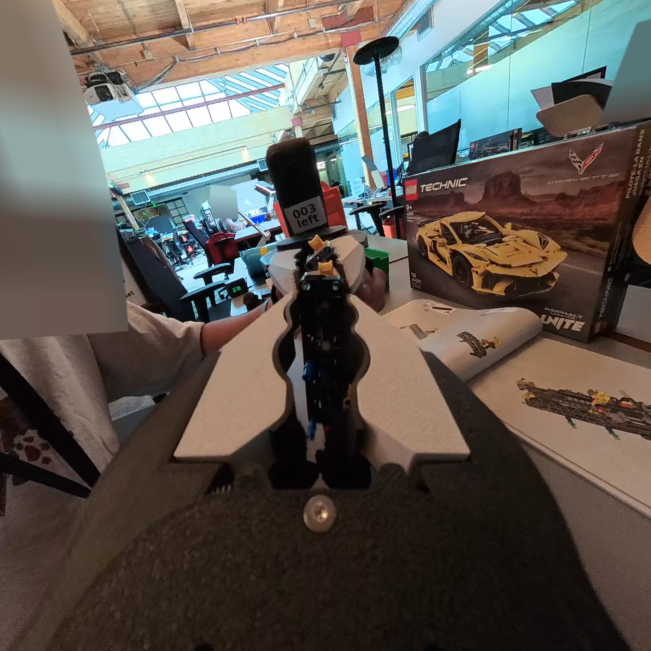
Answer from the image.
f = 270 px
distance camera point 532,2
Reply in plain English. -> The depth of point 532,2 is 3.36 meters.
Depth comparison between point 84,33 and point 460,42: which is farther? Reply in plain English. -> As for point 84,33 and point 460,42, the farther away is point 460,42.
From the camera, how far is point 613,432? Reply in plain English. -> The camera sees point 613,432 at a depth of 0.27 meters.
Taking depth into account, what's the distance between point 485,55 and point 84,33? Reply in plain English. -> Measured in 3D, the distance from point 485,55 to point 84,33 is 5.28 meters.
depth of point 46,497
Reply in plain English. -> Point 46,497 is at a depth of 0.25 meters.
